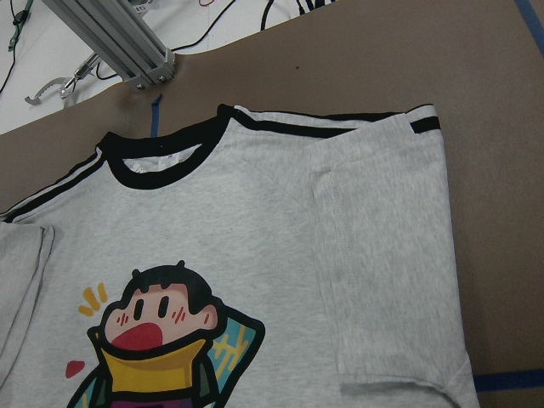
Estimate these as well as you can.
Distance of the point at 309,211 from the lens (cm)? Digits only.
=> 35.1
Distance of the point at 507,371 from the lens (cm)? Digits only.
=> 24.8
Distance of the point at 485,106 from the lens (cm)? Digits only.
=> 33.0
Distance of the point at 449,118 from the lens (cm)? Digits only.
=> 33.9
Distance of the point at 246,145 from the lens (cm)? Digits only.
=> 40.9
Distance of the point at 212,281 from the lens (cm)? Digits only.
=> 35.8
